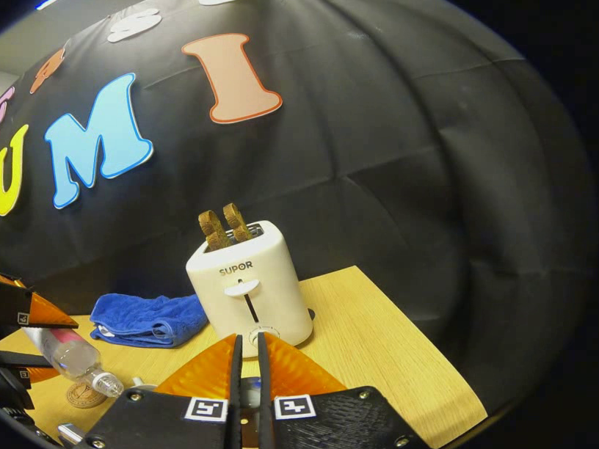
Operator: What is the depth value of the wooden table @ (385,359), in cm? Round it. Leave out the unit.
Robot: 20
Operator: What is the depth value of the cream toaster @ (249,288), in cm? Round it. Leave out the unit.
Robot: 22
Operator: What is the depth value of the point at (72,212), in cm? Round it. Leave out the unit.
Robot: 37
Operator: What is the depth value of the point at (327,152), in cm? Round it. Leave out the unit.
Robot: 47
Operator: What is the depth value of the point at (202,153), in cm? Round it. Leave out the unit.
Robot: 43
